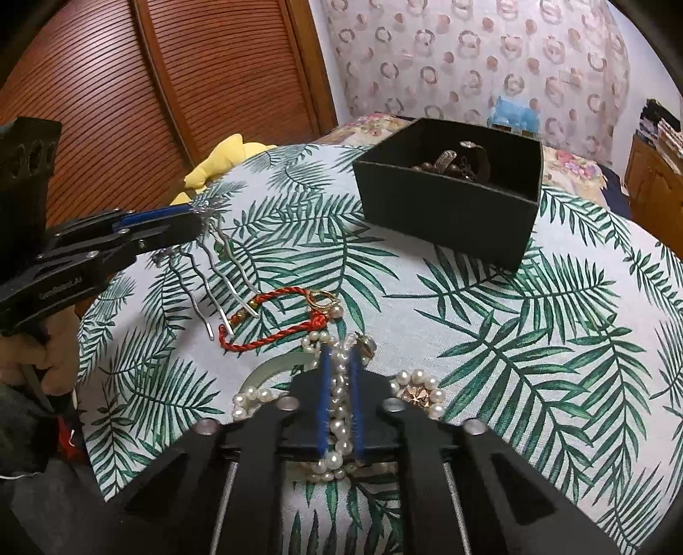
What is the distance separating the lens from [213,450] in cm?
5.7

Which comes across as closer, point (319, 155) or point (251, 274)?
point (251, 274)

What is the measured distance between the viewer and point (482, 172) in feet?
0.605

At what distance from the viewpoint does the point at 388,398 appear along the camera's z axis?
0.277 feet

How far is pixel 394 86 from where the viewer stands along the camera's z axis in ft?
5.133

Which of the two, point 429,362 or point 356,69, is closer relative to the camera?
point 429,362

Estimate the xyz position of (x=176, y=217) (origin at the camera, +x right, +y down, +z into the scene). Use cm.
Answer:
(-9.4, -4.1, 12.7)

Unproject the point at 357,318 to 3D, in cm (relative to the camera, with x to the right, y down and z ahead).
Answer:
(1.1, 1.8, 15.8)

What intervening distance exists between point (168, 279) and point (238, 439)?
0.755ft

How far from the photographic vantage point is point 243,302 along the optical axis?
0.185m

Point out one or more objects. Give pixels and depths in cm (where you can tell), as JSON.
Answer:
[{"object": "red cord bracelet", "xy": [273, 316]}, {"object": "gold ring", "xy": [321, 299]}, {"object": "black box", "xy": [448, 214], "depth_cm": 15.4}]

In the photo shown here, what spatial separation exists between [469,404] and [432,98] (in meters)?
2.105

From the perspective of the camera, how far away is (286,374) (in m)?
0.144

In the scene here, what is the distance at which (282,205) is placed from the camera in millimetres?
264

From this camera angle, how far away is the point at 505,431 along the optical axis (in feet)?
0.314

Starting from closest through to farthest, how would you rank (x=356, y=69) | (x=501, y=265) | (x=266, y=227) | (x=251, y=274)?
(x=501, y=265)
(x=251, y=274)
(x=266, y=227)
(x=356, y=69)

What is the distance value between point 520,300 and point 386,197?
0.116m

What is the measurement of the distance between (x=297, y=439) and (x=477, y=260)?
0.159 metres
